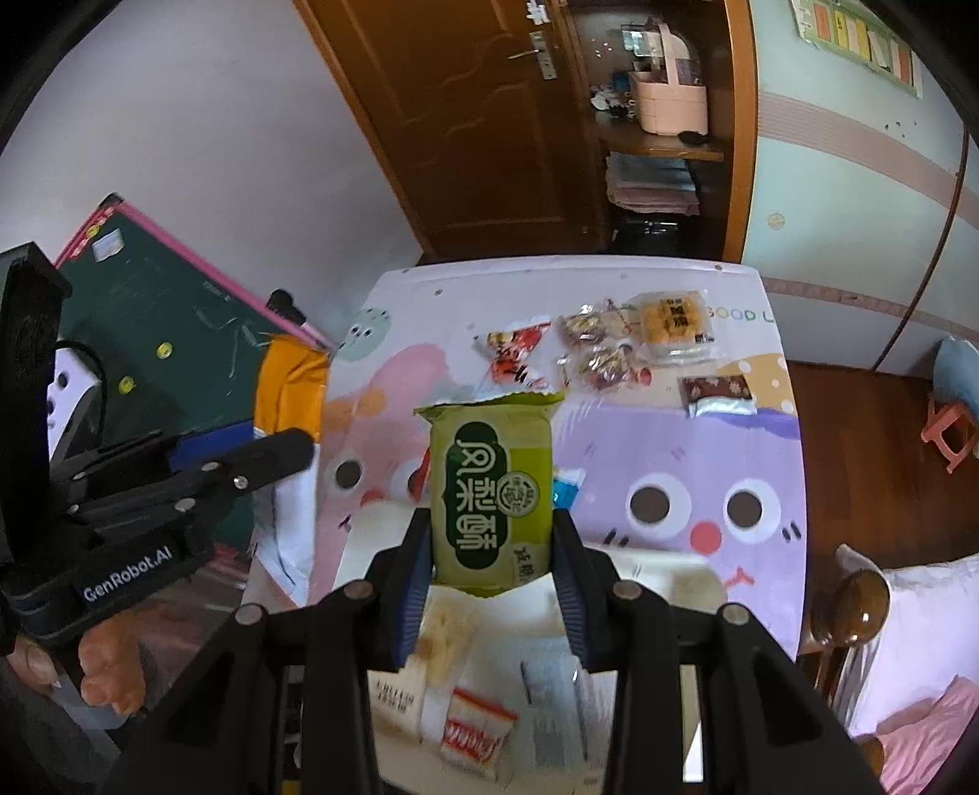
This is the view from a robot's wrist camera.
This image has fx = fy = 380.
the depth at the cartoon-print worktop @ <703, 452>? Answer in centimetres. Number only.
33.9
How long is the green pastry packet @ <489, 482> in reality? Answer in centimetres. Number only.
5.8
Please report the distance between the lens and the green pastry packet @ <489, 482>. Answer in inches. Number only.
4.3
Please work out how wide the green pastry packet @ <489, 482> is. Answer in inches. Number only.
1.4
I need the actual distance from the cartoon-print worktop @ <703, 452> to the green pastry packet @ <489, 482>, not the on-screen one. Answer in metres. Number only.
0.317
